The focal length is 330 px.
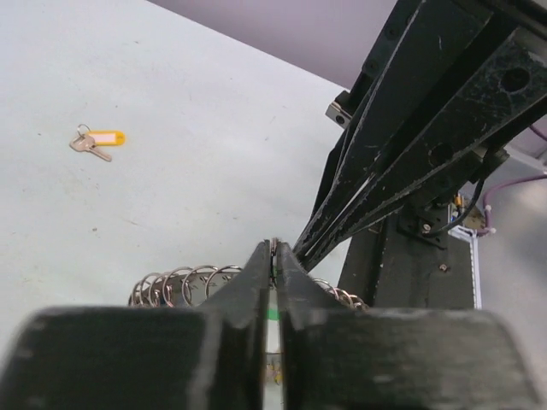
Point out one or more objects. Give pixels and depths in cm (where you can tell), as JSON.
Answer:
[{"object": "green key", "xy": [272, 314]}, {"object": "yellow-orange key", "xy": [99, 141], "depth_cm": 40.9}]

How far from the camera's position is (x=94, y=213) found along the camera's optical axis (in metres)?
0.35

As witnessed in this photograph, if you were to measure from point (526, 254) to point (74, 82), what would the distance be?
0.70 m

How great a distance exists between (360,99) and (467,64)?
0.231 feet

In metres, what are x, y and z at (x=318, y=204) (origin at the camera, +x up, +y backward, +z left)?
(0.002, -0.175, -0.022)

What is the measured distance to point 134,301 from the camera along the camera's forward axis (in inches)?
11.53

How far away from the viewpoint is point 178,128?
0.47 m

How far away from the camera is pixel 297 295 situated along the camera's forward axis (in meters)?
0.09

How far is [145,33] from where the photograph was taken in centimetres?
61.6

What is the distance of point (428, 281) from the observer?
0.40m

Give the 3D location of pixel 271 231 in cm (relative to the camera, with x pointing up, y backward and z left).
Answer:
(-2.8, -39.2, 0.6)

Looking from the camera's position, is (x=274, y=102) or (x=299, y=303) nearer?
(x=299, y=303)

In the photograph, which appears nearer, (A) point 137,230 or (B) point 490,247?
(A) point 137,230

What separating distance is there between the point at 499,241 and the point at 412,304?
8.41 inches

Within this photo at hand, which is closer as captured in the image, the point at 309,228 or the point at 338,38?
the point at 309,228

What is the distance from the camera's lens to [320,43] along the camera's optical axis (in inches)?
27.98

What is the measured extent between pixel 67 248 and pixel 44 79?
0.29 metres

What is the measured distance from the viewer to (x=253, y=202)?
413 millimetres
